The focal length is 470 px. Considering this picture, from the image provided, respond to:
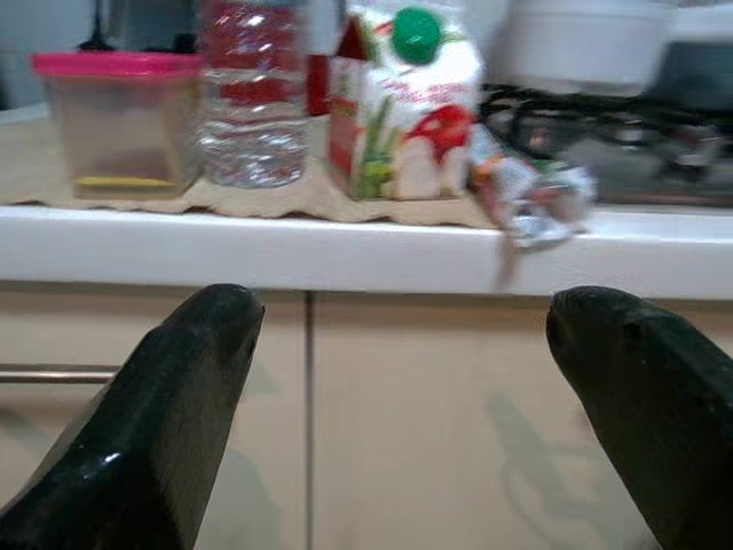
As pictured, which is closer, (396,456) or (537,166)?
(537,166)

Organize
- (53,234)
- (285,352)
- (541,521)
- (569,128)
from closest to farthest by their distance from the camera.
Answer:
(53,234) < (285,352) < (541,521) < (569,128)

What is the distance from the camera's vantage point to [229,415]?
86mm

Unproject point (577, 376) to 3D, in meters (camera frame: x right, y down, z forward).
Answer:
(0.043, 0.022, 0.093)

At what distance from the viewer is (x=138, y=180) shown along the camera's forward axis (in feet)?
0.78

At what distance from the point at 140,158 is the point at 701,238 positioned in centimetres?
29.0

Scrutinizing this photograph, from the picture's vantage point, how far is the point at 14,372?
0.24 metres

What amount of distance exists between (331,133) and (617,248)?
168mm

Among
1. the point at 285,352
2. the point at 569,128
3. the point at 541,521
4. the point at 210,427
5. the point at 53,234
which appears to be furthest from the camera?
the point at 569,128

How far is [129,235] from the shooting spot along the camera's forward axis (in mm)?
219

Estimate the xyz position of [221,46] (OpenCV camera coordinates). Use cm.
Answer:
(-7.6, -11.4, 23.7)

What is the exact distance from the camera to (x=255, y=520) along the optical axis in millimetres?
331

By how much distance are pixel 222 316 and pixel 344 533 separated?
0.32 metres

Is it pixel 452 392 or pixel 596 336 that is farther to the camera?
pixel 452 392

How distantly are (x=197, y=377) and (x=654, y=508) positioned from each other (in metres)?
0.07

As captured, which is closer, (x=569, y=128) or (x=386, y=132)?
(x=386, y=132)

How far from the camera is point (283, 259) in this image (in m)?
0.23

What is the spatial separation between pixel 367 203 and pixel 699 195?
200 mm

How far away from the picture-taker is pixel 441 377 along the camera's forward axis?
10.95 inches

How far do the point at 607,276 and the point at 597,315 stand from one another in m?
0.17

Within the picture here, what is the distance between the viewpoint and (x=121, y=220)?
216 mm

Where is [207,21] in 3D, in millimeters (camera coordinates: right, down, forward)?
(-83, -127, 236)

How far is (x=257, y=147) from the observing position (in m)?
0.26
